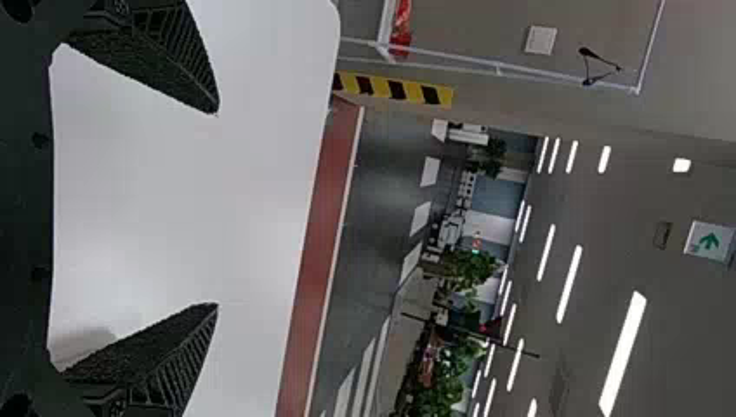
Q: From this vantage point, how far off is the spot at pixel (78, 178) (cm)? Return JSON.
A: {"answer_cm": 26.0}
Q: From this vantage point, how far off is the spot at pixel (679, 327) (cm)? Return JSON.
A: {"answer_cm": 282.4}
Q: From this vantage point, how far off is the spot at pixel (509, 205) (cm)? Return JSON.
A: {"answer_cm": 1348.2}
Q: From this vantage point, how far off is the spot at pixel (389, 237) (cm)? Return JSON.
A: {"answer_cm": 533.8}
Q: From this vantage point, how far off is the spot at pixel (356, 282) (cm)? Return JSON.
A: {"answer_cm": 427.2}
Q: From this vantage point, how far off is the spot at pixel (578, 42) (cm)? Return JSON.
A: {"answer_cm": 175.7}
